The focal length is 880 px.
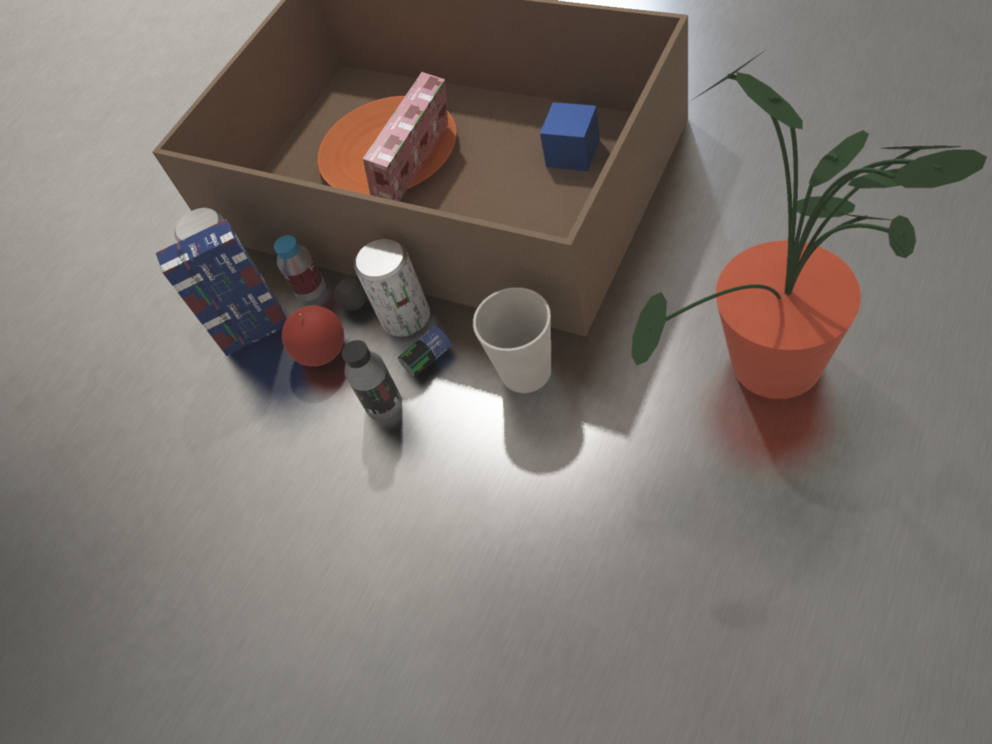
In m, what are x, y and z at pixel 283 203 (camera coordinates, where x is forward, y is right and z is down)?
(1.131, -0.273, -0.216)

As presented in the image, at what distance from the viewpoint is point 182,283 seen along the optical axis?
105.3 cm

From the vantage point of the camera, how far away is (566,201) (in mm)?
1212

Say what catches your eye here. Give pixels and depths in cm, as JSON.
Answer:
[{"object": "bottle", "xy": [298, 269], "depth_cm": 114.8}, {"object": "battery", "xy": [424, 351], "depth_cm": 108.0}]

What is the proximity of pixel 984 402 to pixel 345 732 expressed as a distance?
0.752m

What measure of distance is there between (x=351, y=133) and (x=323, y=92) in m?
0.139

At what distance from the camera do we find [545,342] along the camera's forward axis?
983mm

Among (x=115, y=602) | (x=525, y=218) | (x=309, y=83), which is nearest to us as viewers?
(x=115, y=602)

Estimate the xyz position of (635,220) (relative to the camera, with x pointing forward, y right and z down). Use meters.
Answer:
(1.150, 0.182, -0.198)

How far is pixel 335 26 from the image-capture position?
140.2cm

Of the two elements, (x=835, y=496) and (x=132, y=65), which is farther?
(x=132, y=65)

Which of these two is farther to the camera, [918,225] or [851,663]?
[918,225]

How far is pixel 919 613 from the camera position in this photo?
83.9 cm

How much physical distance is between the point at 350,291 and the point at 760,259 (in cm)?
51.4

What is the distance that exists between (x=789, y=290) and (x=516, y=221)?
1.404 ft

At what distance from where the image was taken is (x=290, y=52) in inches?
53.09

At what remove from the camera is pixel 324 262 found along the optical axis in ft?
3.988

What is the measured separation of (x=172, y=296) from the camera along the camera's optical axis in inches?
49.31
